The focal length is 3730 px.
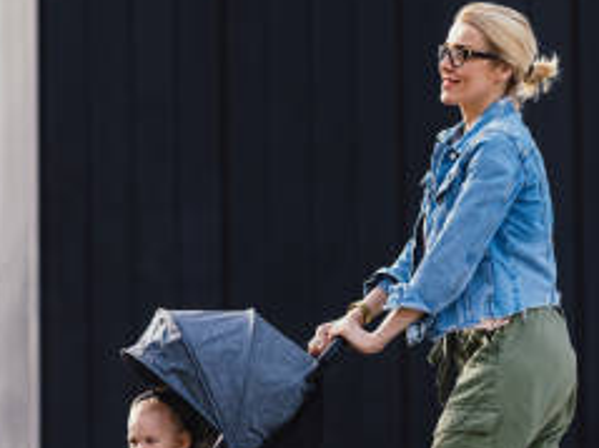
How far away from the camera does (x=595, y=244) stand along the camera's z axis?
16882mm

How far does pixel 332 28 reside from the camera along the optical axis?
16.8 m

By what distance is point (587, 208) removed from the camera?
16.9 m

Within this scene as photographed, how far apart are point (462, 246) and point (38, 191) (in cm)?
886

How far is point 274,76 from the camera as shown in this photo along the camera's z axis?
16.8 metres

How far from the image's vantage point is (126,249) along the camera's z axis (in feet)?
54.9

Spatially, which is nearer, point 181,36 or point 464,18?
point 464,18

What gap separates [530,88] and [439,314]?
0.55 meters

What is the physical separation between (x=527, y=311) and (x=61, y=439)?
868 centimetres

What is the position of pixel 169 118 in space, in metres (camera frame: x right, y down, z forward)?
(-0.58, -0.47, 16.74)

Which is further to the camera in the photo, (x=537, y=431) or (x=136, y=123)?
(x=136, y=123)

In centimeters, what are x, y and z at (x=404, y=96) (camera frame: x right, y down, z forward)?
(47, -57, 1682)

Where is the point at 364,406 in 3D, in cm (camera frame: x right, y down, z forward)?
(29, 82, 1664)

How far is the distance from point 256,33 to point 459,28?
27.8 ft

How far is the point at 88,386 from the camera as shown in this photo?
54.8ft

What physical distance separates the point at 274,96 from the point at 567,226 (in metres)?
1.45

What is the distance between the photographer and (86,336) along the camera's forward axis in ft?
54.8

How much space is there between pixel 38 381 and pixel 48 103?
4.11 feet

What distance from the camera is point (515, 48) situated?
8.31 meters

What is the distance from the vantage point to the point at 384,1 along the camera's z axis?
16.9 m

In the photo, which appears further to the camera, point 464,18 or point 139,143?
point 139,143
